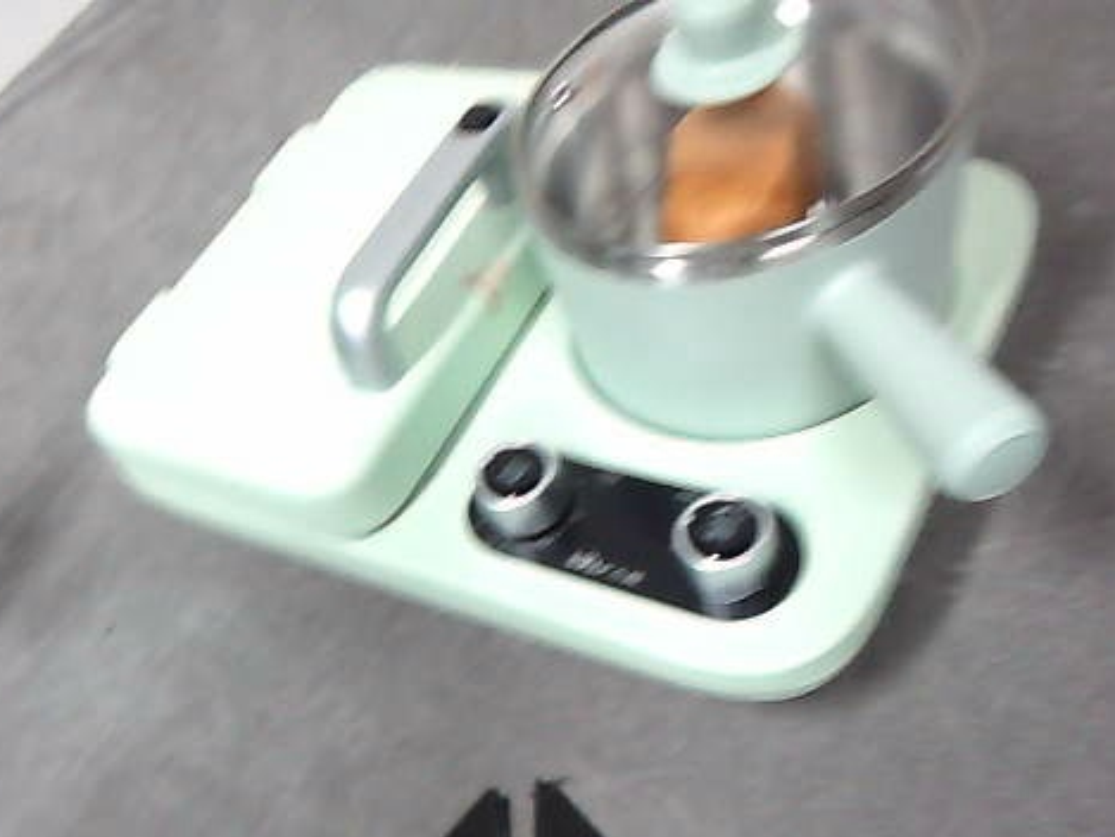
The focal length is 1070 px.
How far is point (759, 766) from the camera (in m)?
0.39
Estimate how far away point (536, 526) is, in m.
0.41
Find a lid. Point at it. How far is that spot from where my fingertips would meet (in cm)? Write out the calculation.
Where the fingertips would meet: at (524, 824), depth ≈ 12.3 cm
Lid: at (600, 96), depth ≈ 39.6 cm
Forward = object depth - fingertip depth = 39.6 - 12.3 = 27.3 cm
Right of the fingertips ≈ 3.0 cm
Down from the fingertips ≈ -20.3 cm
Straight-line distance = √(forward² + right² + down²) = √(27.3² + 3.0² + (-20.3)²) = 34.2 cm
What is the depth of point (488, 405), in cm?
45.8
